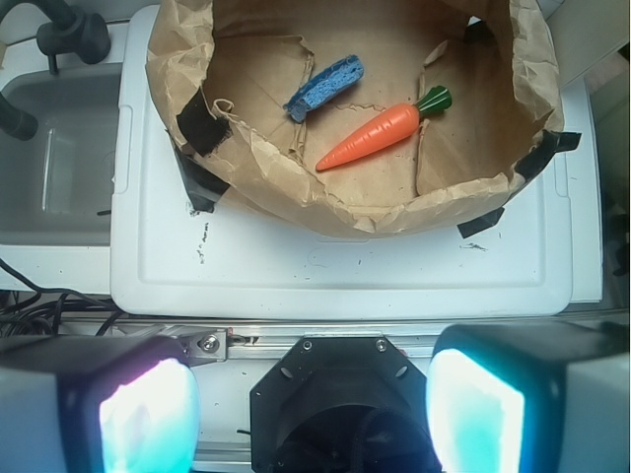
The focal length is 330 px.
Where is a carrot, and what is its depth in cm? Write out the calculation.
Position in the image: (377, 135)
Opposite edges: (317, 163), (451, 96)
Apparent size = √((451 - 317)² + (163 - 96)²) = 150 px
Actual size ≈ 12.4 cm
Depth = focal length · actual size / apparent size = 330 · 12.4 / 150 = 27.3 cm
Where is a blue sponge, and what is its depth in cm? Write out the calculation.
Position in the image: (323, 87)
Opposite edges: (287, 114), (361, 61)
Apparent size = √((361 - 287)² + (114 - 61)²) = 91 px
Actual size ≈ 7.7 cm
Depth = focal length · actual size / apparent size = 330 · 7.7 / 91 = 27.9 cm
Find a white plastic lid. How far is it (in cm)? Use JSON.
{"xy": [335, 266], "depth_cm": 28.0}
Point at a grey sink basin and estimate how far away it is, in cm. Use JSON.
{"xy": [54, 168], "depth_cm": 32.4}
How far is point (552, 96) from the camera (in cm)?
17.8
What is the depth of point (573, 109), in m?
0.283
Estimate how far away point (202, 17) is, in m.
0.187
